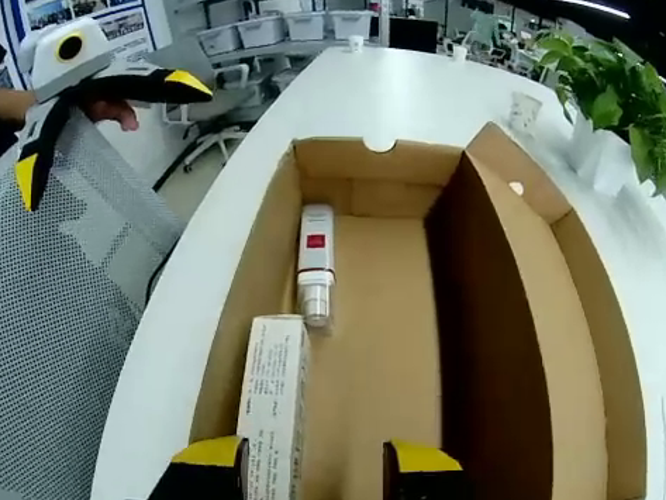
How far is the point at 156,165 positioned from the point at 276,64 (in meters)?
1.558

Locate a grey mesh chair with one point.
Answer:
[6, 350]

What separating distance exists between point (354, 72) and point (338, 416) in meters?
0.883

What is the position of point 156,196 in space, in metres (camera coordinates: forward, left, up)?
(0.291, 0.195, 0.068)

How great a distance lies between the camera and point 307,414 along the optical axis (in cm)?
17.3

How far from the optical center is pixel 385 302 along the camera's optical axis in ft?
0.769

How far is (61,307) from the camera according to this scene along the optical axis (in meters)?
0.171

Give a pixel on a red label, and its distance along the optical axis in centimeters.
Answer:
(316, 241), 24.1 centimeters

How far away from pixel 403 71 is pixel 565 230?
0.782 m

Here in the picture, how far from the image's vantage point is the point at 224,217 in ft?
1.045

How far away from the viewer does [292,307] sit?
23.0cm

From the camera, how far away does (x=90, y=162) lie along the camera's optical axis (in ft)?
0.690

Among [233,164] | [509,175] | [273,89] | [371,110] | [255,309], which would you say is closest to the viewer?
[255,309]

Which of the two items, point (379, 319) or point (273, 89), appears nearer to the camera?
point (379, 319)

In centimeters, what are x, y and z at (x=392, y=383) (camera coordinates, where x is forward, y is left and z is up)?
(18.8, -4.2, -9.1)

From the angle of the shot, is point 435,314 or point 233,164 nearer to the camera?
point 435,314

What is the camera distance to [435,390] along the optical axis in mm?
183

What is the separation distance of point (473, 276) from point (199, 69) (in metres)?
2.295

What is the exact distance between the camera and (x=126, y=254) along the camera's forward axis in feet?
0.822

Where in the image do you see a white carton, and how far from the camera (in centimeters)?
(273,428), 11.3 centimeters
